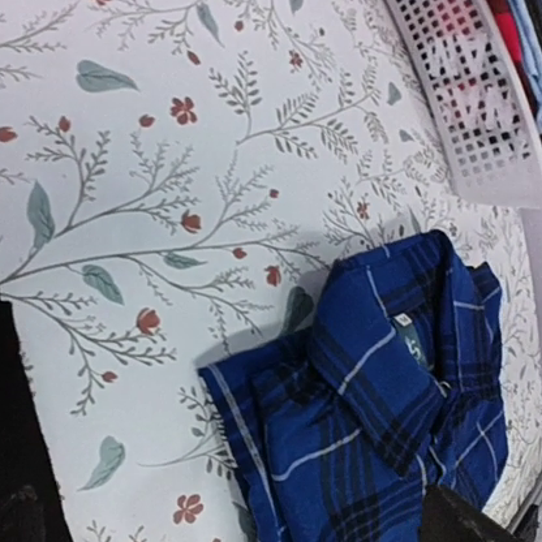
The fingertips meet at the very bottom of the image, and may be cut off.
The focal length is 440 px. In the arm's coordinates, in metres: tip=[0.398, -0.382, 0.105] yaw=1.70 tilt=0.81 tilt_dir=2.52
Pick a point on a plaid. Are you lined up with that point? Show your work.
Plaid: at (343, 427)
Going straight down, the gripper lands at: (92, 436)
Error right in the image ≈ 0.121 m
Error up in the image ≈ -0.005 m, ignoring height (the point only appears above the landing spot because of the viewpoint)
Image right, in the arm's axes = (cos(yaw), sin(yaw)) = (cos(1.70), sin(1.70)) = (-0.129, 0.992)
Image up, in the arm's axes = (-sin(yaw), cos(yaw)) = (-0.992, -0.129)
Move = error right × image right + error up × image up = 0.121 × (-0.129, 0.992) + (-0.005) × (-0.992, -0.129) = (-0.011, 0.121) m
New position = tip + move = (0.398, -0.382) + (-0.011, 0.121) = (0.387, -0.261) m
Distance to move = √((-0.011)² + 0.121²) = 0.121 m
Lined up (within 0.02 m)? 0.121 ≥ 0.02, so no
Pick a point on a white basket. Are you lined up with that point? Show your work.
White basket: at (499, 160)
Going straight down, the gripper lands at: (92, 436)
Error right in the image ≈ 0.301 m
Error up in the image ≈ 0.185 m
Image right, in the arm's axes = (cos(yaw), sin(yaw)) = (cos(1.70), sin(1.70)) = (-0.129, 0.992)
Image up, in the arm's axes = (-sin(yaw), cos(yaw)) = (-0.992, -0.129)
Move = error right × image right + error up × image up = 0.301 × (-0.129, 0.992) + 0.185 × (-0.992, -0.129) = (-0.222, 0.275) m
New position = tip + move = (0.398, -0.382) + (-0.222, 0.275) = (0.176, -0.107) m
Distance to move = √((-0.222)² + 0.275²) = 0.353 m
Lined up (within 0.02 m)? 0.353 ≥ 0.02, so no
